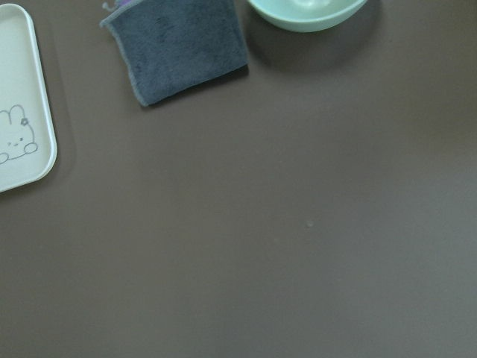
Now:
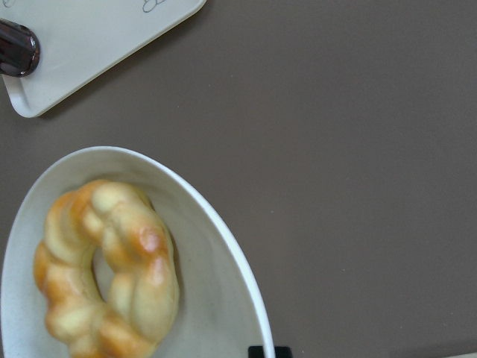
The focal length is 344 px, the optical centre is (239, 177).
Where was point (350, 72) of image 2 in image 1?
[156, 268]
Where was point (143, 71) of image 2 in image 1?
out of view
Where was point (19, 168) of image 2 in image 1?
out of view
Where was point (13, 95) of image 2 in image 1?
out of view
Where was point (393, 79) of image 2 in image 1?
[188, 284]
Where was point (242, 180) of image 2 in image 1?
[55, 343]
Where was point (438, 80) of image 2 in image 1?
[220, 294]
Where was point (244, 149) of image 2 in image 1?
[61, 314]
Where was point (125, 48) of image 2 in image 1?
out of view
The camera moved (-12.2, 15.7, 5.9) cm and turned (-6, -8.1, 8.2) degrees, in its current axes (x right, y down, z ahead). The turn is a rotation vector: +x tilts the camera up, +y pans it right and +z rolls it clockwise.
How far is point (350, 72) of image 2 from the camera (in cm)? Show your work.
In image 1: (156, 268)
Lens distortion: small
With the camera's turn undone = (156, 268) rotated by (6, 8.1, -8.2) degrees = (218, 236)
Shift in y = 236 - 72 = 164 px
Pixels from centre = 236 - 177 = 59 px
Depth = (focal length × move down - pixels from centre × move ahead) / shift = (344 × 15.7 - 59 × 5.9) / 164 = (5400.8 - 348.1) / 164 = 5052.7 / 164 = 30.8 cm
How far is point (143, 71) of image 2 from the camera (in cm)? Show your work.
In image 1: out of view, so can't triangulate
Estimated depth ≈ 38.3 cm
